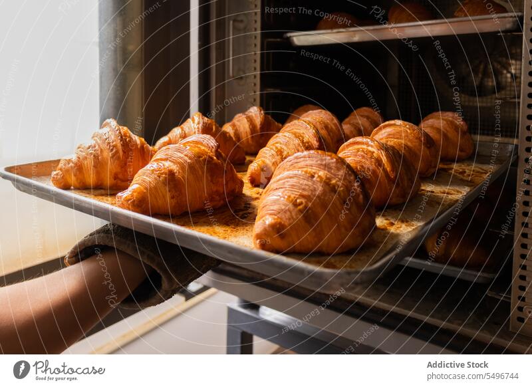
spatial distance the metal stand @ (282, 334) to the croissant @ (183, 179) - 0.46 metres.
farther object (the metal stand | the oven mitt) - The metal stand.
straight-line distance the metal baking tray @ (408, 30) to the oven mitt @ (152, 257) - 0.53 metres.
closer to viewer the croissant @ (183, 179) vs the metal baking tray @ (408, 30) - The croissant.
